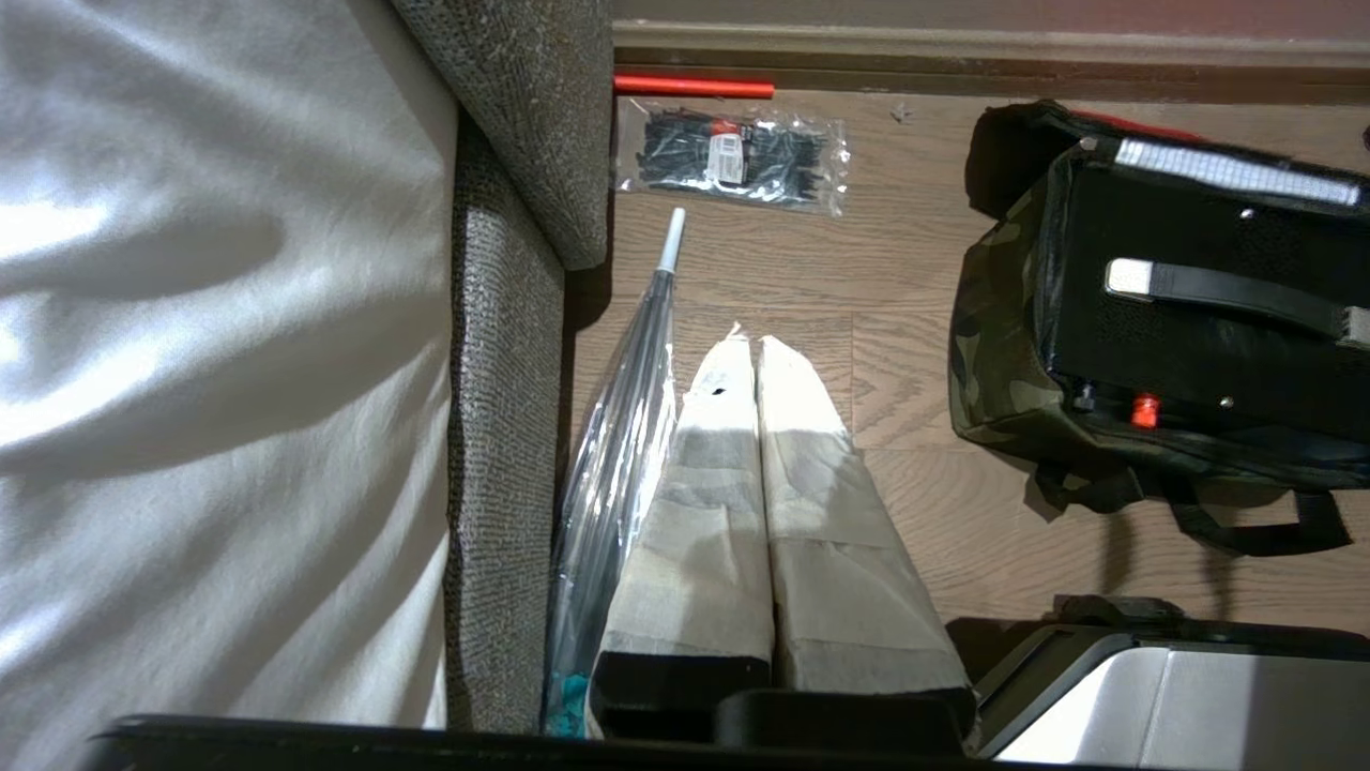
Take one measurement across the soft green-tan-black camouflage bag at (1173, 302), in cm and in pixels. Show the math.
Real size ≈ 28.7 cm
Edges: (1125, 505), (1211, 143)
Apparent size = √((1211 - 1125)² + (505 - 143)²) = 372 px
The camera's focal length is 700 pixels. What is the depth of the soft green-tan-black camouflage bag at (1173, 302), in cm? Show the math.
Distance = focal length · real size / apparent size = 700 · 28.7 / 372 = 54.0 cm
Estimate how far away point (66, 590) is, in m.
0.14
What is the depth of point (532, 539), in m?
0.47
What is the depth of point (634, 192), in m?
0.71
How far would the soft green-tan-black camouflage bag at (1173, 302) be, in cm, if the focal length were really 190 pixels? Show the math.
Distance = focal length · real size / apparent size = 190 · 28.7 / 372 = 14.7 cm
